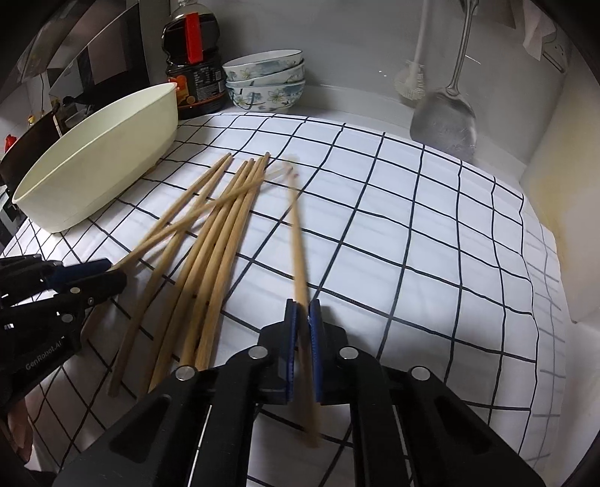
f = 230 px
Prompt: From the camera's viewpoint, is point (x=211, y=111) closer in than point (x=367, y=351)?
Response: No

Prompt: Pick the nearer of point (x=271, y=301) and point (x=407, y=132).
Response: Point (x=271, y=301)

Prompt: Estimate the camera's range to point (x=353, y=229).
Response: 16.6 cm

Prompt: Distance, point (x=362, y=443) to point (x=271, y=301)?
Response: 9.8 cm

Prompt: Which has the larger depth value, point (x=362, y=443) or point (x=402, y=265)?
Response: Point (x=402, y=265)

